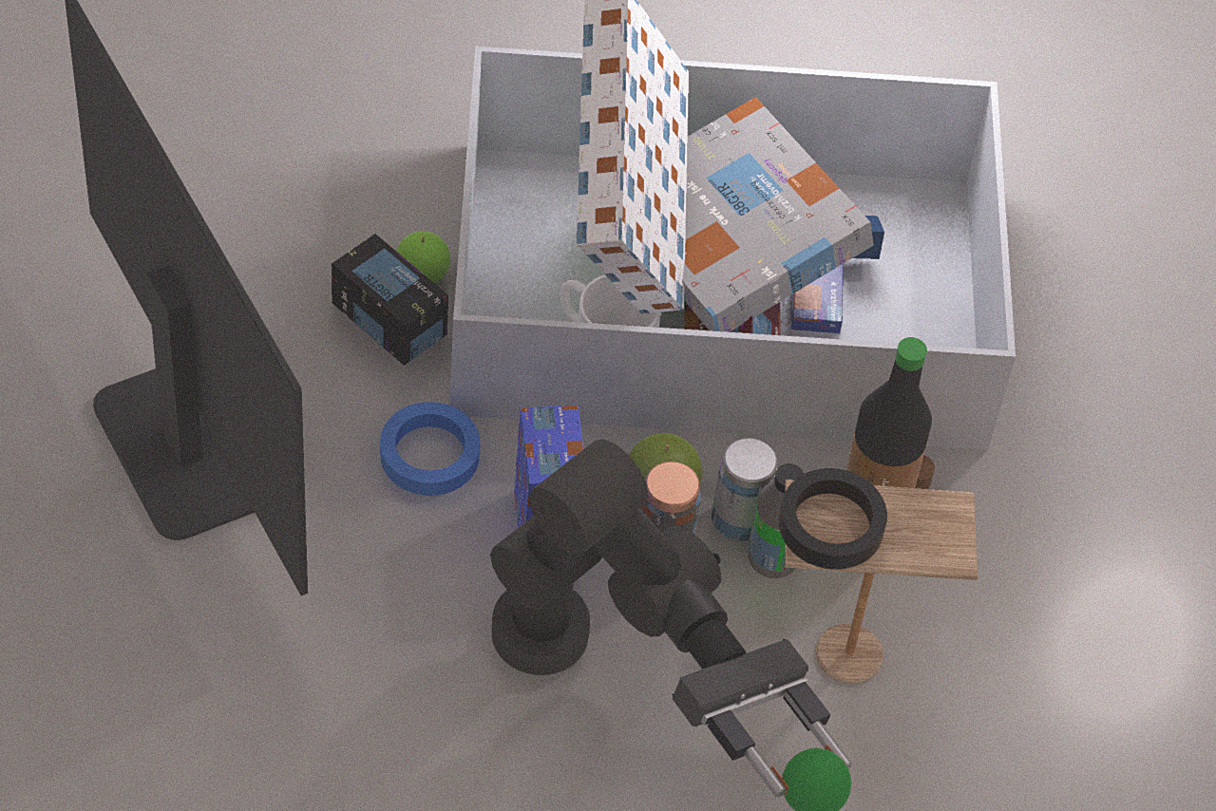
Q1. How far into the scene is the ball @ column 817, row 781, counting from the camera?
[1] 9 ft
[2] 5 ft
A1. [1]

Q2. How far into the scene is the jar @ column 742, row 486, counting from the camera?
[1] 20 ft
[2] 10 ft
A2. [2]

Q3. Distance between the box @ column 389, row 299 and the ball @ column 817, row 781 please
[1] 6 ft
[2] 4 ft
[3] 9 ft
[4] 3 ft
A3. [4]

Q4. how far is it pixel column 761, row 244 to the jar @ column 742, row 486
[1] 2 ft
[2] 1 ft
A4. [2]

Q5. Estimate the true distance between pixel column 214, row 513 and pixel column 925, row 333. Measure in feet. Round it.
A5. 3 ft.

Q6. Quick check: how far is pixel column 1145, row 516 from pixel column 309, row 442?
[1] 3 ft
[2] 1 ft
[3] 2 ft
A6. [1]

